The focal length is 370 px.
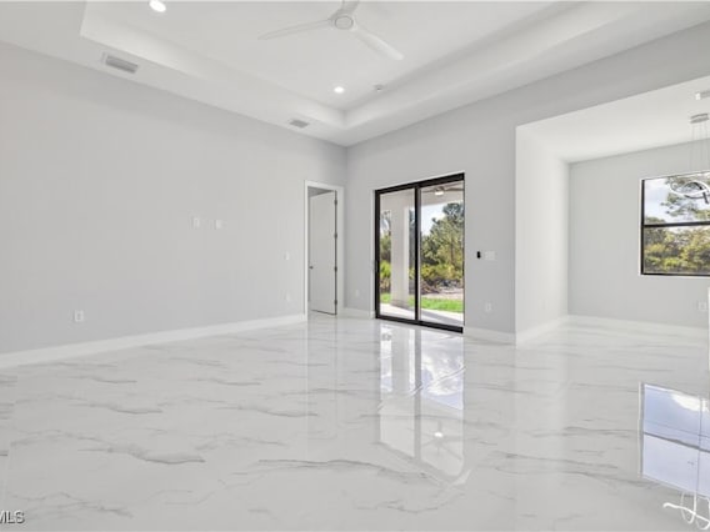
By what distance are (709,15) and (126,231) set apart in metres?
5.98

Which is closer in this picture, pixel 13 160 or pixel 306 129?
pixel 13 160

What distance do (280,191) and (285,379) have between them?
3434 millimetres

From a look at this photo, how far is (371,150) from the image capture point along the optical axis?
6.48 metres

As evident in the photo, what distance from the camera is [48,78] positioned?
369 centimetres

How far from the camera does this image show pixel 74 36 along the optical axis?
3.38m

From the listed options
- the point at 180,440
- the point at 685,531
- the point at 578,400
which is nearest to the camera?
the point at 685,531

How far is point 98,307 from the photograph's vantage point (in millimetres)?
4038

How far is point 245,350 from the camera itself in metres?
4.23

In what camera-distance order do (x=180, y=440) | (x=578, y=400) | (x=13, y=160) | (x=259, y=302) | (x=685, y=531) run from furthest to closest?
1. (x=259, y=302)
2. (x=13, y=160)
3. (x=578, y=400)
4. (x=180, y=440)
5. (x=685, y=531)

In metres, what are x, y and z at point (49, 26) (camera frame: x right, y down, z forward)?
(-2.76, -2.16, 3.24)

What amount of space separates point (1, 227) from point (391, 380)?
3956 millimetres

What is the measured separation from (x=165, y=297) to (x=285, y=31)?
3.31m

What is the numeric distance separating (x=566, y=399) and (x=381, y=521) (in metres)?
2.05

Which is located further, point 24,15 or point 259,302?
point 259,302

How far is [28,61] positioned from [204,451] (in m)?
4.20

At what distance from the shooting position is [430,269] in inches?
232

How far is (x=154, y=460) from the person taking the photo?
1.91 metres

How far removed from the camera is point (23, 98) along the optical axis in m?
3.55

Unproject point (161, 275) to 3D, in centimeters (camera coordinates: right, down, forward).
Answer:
(-241, 12, 454)

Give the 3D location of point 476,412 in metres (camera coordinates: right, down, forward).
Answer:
(0.83, 1.01, 2.61)

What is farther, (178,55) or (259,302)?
(259,302)

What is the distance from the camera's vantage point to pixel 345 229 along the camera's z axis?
701 centimetres
